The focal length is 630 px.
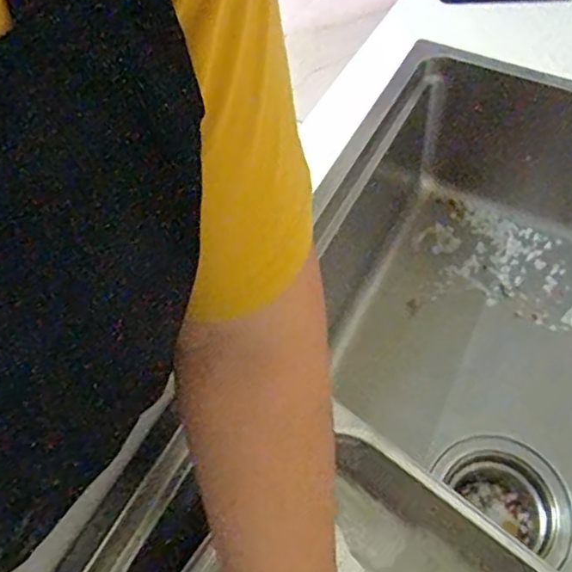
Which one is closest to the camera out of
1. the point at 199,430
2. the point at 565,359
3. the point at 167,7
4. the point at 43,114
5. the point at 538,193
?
the point at 167,7

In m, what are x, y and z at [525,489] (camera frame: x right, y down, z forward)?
(0.247, 0.209, 0.647)

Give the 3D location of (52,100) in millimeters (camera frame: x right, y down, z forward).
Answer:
(-75, -60, 207)

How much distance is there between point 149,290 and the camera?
0.832ft

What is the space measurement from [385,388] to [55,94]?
63.8cm

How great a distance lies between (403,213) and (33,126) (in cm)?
61.8

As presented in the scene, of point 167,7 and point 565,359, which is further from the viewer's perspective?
point 565,359

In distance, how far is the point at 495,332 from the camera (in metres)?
0.723

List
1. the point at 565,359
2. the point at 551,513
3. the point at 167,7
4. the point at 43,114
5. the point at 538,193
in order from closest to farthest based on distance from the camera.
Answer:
the point at 167,7 → the point at 43,114 → the point at 551,513 → the point at 565,359 → the point at 538,193

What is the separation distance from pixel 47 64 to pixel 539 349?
2.093 ft

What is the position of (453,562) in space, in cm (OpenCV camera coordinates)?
(14.2, 23.2, 53.8)

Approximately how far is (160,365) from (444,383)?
1.747 feet

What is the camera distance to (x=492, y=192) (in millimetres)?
791

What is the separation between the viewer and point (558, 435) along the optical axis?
677mm

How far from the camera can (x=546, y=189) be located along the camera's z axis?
30.37 inches

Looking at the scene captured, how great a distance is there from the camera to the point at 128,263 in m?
0.244

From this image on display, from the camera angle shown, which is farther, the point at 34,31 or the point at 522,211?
the point at 522,211

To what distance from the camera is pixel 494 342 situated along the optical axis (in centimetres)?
72.1

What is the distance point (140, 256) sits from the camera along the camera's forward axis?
242mm

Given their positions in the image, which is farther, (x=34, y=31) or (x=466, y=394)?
(x=466, y=394)

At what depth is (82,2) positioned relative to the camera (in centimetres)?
17.9

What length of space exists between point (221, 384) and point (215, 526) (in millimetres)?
92

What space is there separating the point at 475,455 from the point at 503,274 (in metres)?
0.221
